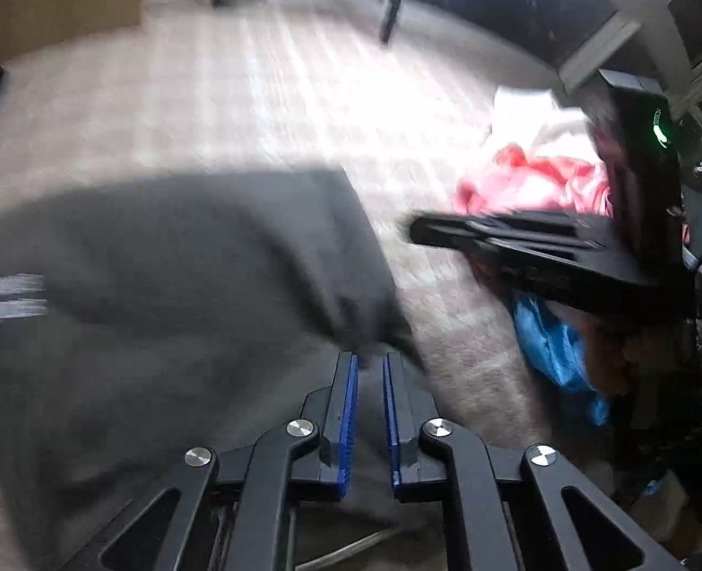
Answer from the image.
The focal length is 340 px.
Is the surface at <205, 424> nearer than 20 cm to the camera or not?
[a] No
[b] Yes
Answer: b
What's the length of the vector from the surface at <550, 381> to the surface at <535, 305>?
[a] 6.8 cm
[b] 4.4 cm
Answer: a
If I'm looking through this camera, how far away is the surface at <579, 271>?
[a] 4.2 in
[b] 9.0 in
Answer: a
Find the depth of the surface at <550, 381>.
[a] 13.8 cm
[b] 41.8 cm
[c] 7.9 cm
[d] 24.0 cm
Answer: d
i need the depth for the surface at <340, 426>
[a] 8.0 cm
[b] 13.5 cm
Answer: a
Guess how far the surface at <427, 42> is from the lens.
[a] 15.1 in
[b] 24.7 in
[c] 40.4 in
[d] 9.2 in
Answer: a
